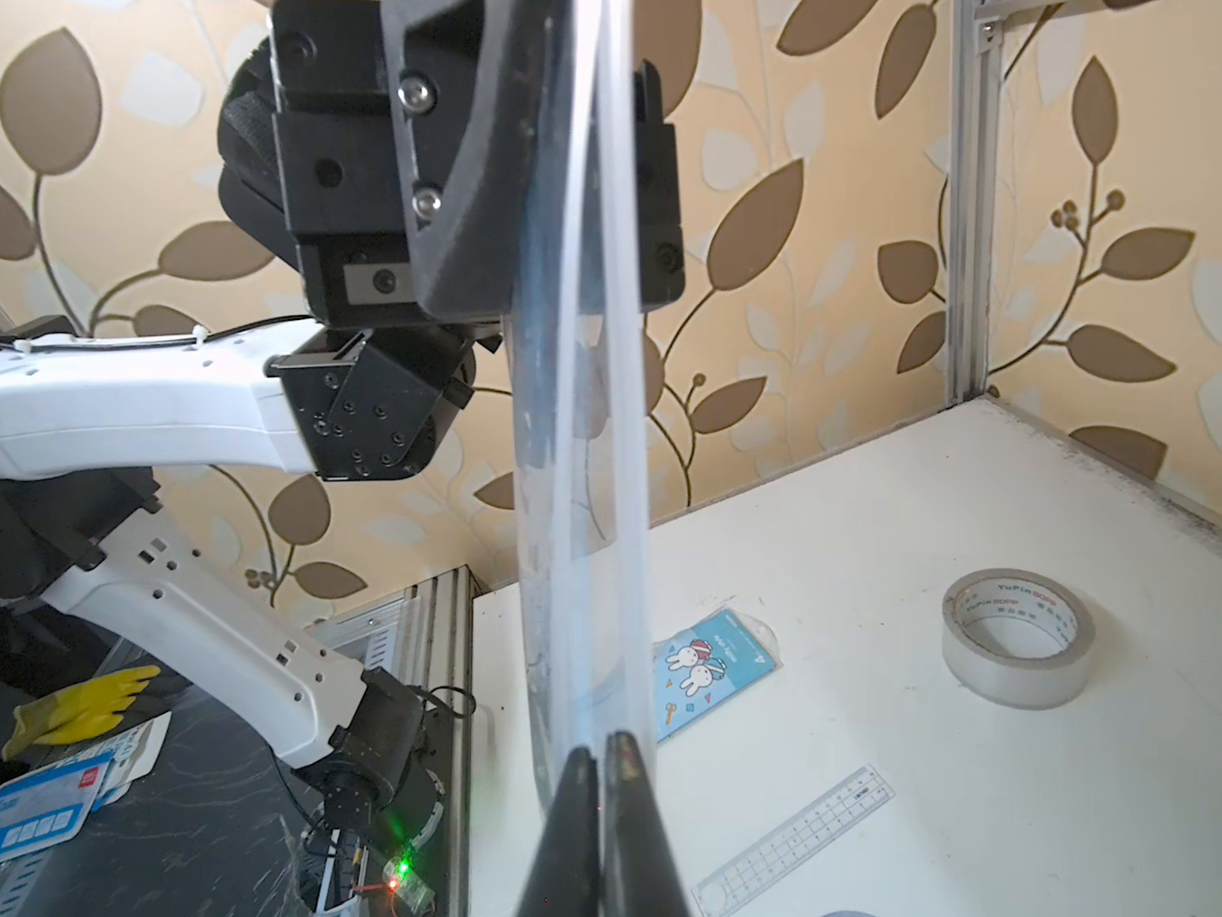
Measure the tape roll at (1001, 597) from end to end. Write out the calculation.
Real size ≈ 10.2 cm
Edges: (1006, 705), (1025, 572)
Size in pixels = sqrt((1025 - 1006)^2 + (705 - 572)^2) = 134 px
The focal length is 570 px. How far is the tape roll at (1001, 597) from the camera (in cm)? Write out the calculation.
Distance from the camera = focal length * real size / size in pixels = 570 * 10.2 / 134 = 43.4 cm
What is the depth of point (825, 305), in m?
0.722
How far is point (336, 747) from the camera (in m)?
0.408
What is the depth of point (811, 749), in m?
0.459
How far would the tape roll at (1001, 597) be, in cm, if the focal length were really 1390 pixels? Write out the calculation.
Distance from the camera = focal length * real size / size in pixels = 1390 * 10.2 / 134 = 105.8 cm
